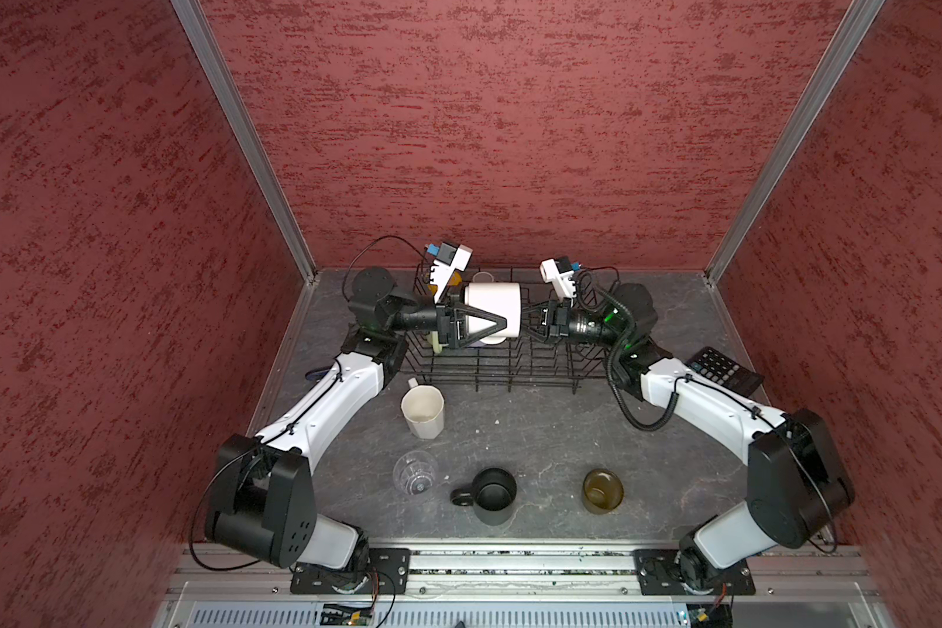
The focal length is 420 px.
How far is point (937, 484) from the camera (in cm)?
64.7
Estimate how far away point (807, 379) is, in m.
0.909
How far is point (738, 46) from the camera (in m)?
0.820
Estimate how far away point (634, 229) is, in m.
1.162
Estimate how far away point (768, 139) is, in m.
0.968
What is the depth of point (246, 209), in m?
0.966
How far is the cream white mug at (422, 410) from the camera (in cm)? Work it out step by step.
Physical span ≈ 10.4 cm
Edges: (422, 384), (422, 436)
Span in the image = 436 − 384 = 52 px
Distance from the camera = focal length × physical span / span in the image = 420 × 10.4 / 52 = 84.0 cm
